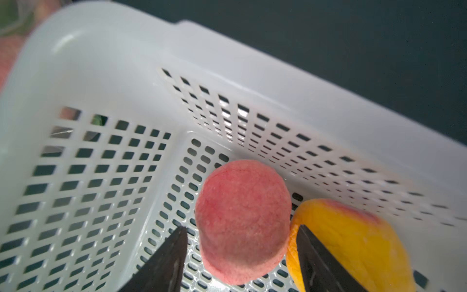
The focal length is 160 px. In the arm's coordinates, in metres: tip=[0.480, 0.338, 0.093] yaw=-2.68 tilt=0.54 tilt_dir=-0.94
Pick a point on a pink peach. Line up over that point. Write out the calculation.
Pink peach: at (242, 222)
Going straight down, the gripper lands at: (240, 236)
Offset right in the picture ~ 0.002 m
Offset up in the picture ~ 0.010 m
Picture right, in the arm's axes = (cos(yaw), sin(yaw)) = (cos(-2.68), sin(-2.68)) = (-0.895, -0.445)
Picture up, in the arm's axes = (-sin(yaw), cos(yaw)) = (0.445, -0.895)
Move = offset right * picture right + offset up * picture up = 0.002 * (-0.895, -0.445) + 0.010 * (0.445, -0.895) = (0.003, -0.010) m
Goal = tip + move = (0.480, 0.338) + (0.003, -0.010) = (0.483, 0.328) m
Distance to move = sqrt(0.003**2 + (-0.010)**2) = 0.010 m
Already lined up (within 0.02 m)? 0.010 < 0.02, so yes
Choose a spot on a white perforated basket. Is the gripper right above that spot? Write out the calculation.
White perforated basket: at (101, 63)
Going straight down, the gripper lands at: (240, 236)
Offset right in the picture ~ -0.068 m
Offset up in the picture ~ 0.085 m
Picture right, in the arm's axes = (cos(yaw), sin(yaw)) = (cos(-2.68), sin(-2.68)) = (-0.895, -0.445)
Picture up, in the arm's axes = (-sin(yaw), cos(yaw)) = (0.445, -0.895)
Move = offset right * picture right + offset up * picture up = -0.068 * (-0.895, -0.445) + 0.085 * (0.445, -0.895) = (0.099, -0.046) m
Goal = tip + move = (0.480, 0.338) + (0.099, -0.046) = (0.579, 0.292) m
Distance to move = sqrt(0.099**2 + (-0.046)**2) = 0.109 m
Lined up (within 0.02 m)? 0.109 >= 0.02, so no
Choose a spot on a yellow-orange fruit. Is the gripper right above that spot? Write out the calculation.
Yellow-orange fruit: at (354, 240)
Going straight down, the gripper lands at: (240, 236)
Offset right in the picture ~ 0.062 m
Offset up in the picture ~ 0.001 m
Picture right, in the arm's axes = (cos(yaw), sin(yaw)) = (cos(-2.68), sin(-2.68)) = (-0.895, -0.445)
Picture up, in the arm's axes = (-sin(yaw), cos(yaw)) = (0.445, -0.895)
Move = offset right * picture right + offset up * picture up = 0.062 * (-0.895, -0.445) + 0.001 * (0.445, -0.895) = (-0.055, -0.028) m
Goal = tip + move = (0.480, 0.338) + (-0.055, -0.028) = (0.425, 0.310) m
Distance to move = sqrt((-0.055)**2 + (-0.028)**2) = 0.062 m
Lined up (within 0.02 m)? 0.062 >= 0.02, so no
